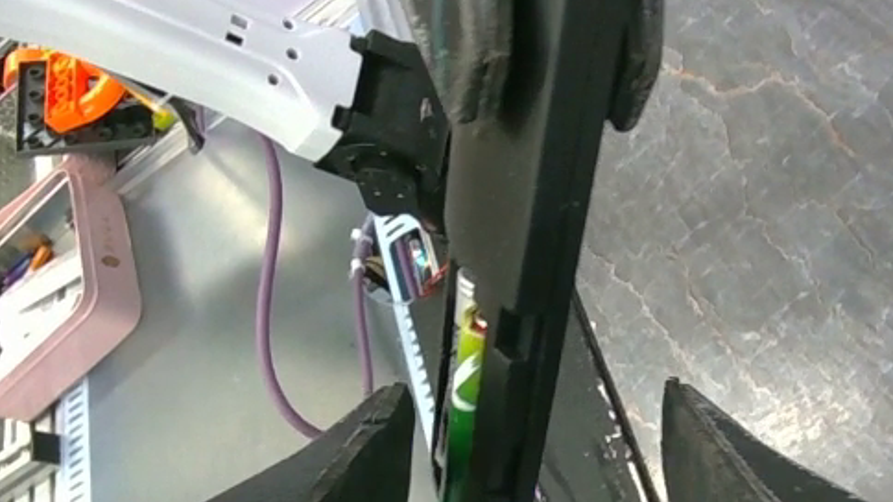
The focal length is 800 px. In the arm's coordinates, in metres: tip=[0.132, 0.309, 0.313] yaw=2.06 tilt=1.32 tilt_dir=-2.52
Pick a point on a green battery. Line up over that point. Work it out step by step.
Green battery: pixel (473, 327)
Spot straight below the gripper: (534, 398)
Offset right in the picture ≈ 0.004 m
Offset up in the picture ≈ 0.003 m
Picture right, in the arm's axes = (cos(yaw), sin(yaw)) = (cos(2.06), sin(2.06)) = (-0.470, 0.883)
Picture up, in the arm's axes = (-sin(yaw), cos(yaw)) = (-0.883, -0.470)
Move = offset right × picture right + offset up × picture up = 0.004 × (-0.470, 0.883) + 0.003 × (-0.883, -0.470) = (-0.005, 0.002) m
New position = tip + move = (0.132, 0.309) + (-0.005, 0.002) = (0.127, 0.311) m
Distance to move = √((-0.005)² + 0.002²) = 0.005 m
Lined up before the move (within 0.02 m)? 0.005 < 0.02, so yes
